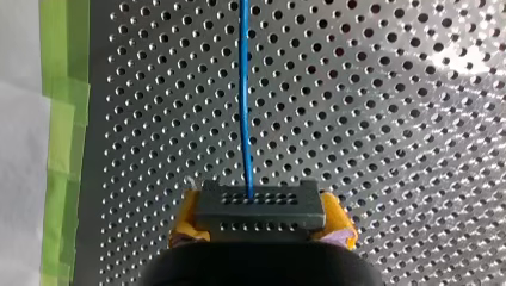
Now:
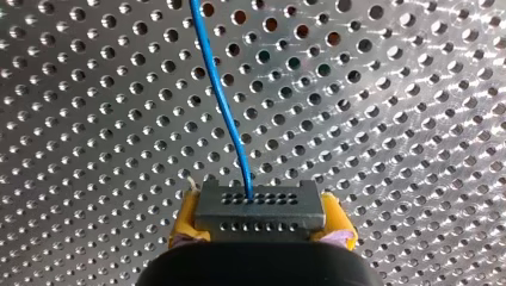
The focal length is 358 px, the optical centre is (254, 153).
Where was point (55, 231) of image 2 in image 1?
out of view
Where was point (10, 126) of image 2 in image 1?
[152, 229]
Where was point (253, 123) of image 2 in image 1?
hidden
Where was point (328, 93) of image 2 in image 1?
[364, 216]
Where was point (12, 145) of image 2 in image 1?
[152, 240]
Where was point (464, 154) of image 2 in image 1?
[460, 258]
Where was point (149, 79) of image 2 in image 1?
hidden
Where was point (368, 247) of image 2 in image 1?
out of view
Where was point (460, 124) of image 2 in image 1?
[455, 239]
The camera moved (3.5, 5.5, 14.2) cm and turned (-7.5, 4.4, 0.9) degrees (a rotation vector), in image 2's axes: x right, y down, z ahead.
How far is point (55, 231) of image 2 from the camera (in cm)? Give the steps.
In image 1: out of view, so can't triangulate
Depth by eye ≈ 31.2 cm
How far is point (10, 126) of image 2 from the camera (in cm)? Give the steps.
In image 1: (152, 229)
Lens distortion: small
Corrected for the turn = (152, 229) rotated by (7.5, -4.4, -0.9) degrees = (125, 184)
Disparity in x = 125 - 10 = 115 px
Pixels from centre = 125 - 254 = -129 px
Depth = (focal length × move right - pixels from centre × move ahead) / disparity = (358 × 3.5 - (-129) × 14.2) / 115 = (1253 - (-1831.8)) / 115 = 3084.8 / 115 = 26.8 cm
